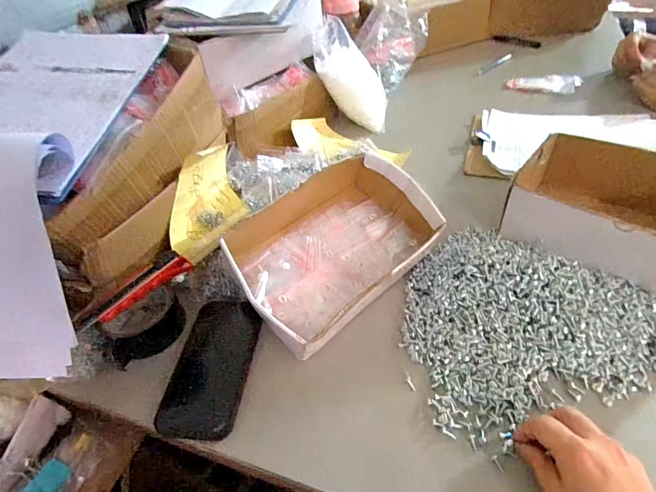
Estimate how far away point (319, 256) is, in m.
0.43
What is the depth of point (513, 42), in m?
1.10
